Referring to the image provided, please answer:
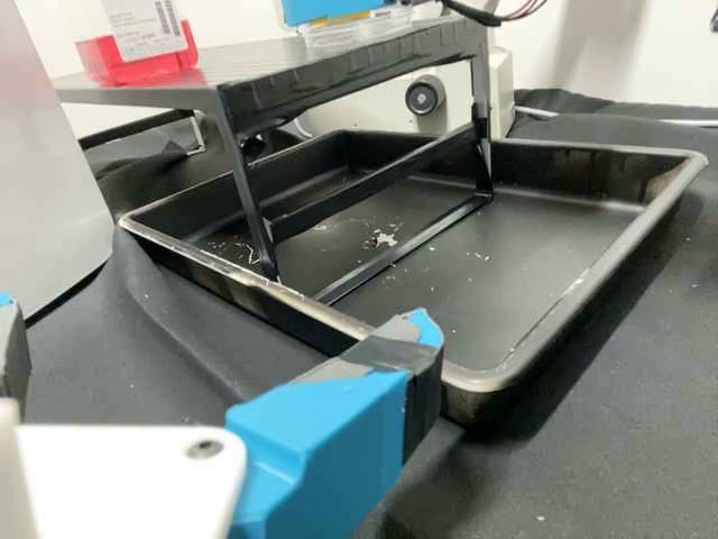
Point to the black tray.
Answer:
(607, 257)

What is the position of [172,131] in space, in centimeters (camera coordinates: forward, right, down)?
(85.7, -31.2, -23.6)

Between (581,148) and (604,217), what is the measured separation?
0.195 ft

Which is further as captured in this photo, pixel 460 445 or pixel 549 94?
pixel 549 94

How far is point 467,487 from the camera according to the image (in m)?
0.209

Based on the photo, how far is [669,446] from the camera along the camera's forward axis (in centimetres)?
21.1

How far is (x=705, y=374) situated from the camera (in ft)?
0.788

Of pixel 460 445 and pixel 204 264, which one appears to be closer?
pixel 460 445

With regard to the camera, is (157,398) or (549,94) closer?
(157,398)

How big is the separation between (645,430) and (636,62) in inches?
21.37

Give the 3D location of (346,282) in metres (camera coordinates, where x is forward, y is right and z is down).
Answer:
(0.359, -0.007, 0.008)

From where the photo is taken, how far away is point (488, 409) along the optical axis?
21.3 cm

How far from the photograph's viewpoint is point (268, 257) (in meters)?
0.301

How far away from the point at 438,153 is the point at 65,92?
1.054ft

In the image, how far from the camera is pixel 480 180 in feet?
1.487

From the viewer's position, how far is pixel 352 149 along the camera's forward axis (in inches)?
22.84

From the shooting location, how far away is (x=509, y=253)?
366 millimetres

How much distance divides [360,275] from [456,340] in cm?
9.9
